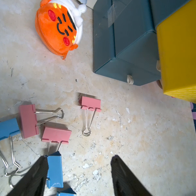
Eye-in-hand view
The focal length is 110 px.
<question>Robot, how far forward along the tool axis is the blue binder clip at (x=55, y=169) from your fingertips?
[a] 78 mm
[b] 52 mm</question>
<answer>b</answer>
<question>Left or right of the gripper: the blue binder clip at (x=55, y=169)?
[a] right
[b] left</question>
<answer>b</answer>
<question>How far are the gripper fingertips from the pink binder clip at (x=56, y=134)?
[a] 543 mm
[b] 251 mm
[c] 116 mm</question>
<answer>c</answer>
